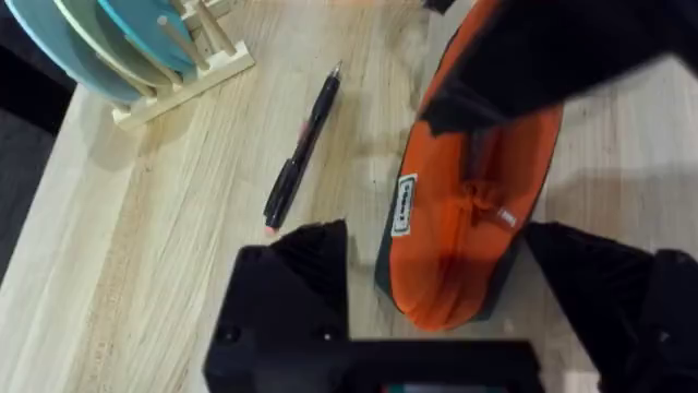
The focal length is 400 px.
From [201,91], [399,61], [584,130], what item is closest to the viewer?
[584,130]

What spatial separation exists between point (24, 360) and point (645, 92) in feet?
1.606

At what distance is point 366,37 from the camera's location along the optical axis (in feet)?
1.075

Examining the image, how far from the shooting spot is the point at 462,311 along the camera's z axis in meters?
0.209

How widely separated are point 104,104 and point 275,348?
1.064 ft

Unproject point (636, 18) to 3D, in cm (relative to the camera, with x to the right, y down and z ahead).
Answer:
(5.7, -3.6, 7.8)

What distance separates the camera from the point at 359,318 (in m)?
0.265

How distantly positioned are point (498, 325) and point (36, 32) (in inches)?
13.41

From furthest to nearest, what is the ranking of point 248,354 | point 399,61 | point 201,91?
point 201,91, point 399,61, point 248,354

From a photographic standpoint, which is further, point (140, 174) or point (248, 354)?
point (140, 174)

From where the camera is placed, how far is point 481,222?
0.619 ft

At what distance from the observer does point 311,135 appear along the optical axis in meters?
0.303

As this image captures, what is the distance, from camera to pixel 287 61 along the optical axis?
335 millimetres

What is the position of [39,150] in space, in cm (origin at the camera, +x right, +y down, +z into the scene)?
(-113.2, -18.6, 146.7)

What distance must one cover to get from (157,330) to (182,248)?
0.198ft

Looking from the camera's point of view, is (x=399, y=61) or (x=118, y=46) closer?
(x=118, y=46)

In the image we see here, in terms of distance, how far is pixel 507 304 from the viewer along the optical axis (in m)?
0.251

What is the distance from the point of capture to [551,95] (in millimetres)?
91

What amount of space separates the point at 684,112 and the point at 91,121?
46.2 centimetres

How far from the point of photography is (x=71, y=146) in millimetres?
348

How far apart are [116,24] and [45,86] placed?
1152 mm

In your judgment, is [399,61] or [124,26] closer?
[124,26]

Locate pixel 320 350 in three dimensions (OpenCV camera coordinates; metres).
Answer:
(-0.008, 0.048, 0.127)
